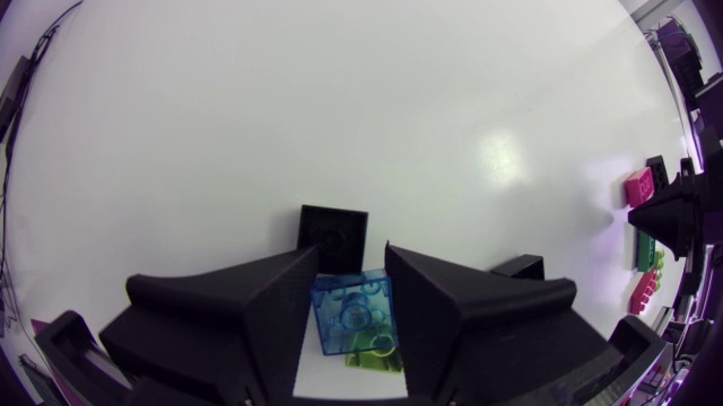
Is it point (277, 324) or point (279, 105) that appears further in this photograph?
point (279, 105)

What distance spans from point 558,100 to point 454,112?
11.8 cm

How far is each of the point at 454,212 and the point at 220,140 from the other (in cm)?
14.9

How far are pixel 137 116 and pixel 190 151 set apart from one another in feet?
0.23

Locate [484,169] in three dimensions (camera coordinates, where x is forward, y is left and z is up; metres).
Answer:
(0.148, -0.086, 0.009)

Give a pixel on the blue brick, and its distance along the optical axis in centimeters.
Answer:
[353,307], 10.4 centimeters

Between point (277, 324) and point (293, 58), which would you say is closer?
point (277, 324)

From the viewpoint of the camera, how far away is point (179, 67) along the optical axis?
150mm

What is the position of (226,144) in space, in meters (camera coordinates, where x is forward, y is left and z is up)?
(0.143, 0.075, 0.024)

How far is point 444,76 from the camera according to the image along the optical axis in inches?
6.12

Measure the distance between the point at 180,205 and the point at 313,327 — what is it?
111 millimetres

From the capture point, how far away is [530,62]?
6.43 inches

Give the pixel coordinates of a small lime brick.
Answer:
(377, 355)

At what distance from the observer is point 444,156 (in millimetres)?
148

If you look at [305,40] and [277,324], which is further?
[305,40]

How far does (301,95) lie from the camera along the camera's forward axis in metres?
0.15

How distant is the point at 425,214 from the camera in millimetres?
142

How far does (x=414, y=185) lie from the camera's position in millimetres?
144

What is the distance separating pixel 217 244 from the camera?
5.32 inches

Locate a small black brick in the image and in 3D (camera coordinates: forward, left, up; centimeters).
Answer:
(333, 231), at (11.7, 0.7, -2.2)
